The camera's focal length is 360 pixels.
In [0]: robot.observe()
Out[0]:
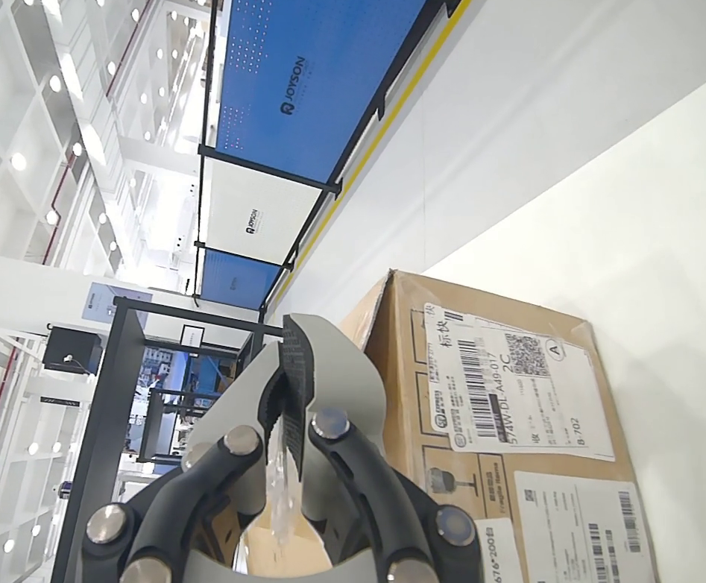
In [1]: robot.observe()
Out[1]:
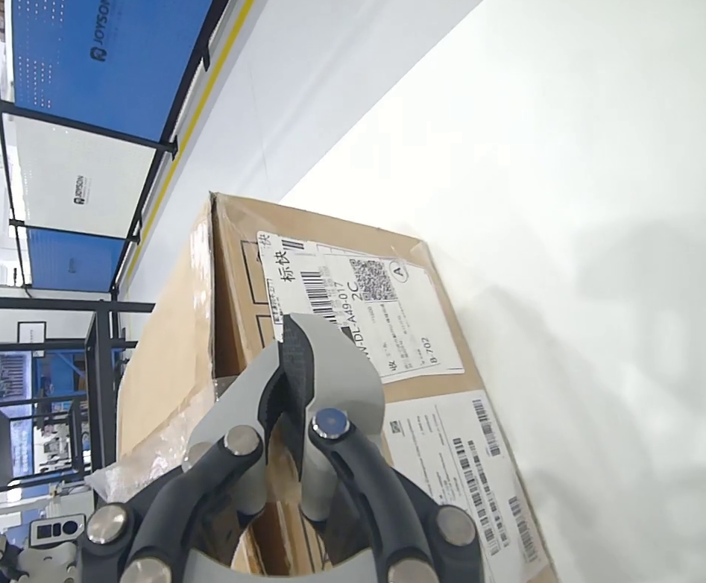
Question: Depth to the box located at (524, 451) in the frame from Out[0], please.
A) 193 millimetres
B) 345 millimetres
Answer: A

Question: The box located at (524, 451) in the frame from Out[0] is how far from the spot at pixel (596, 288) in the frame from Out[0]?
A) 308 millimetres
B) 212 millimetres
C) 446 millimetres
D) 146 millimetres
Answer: D

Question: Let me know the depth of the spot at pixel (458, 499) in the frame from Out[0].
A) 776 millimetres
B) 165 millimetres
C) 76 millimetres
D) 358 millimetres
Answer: B

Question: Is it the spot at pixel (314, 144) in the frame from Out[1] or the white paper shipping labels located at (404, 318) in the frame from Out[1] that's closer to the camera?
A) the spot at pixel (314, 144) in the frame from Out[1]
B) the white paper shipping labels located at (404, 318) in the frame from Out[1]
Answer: B

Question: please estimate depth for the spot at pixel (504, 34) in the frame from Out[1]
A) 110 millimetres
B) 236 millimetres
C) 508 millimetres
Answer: B

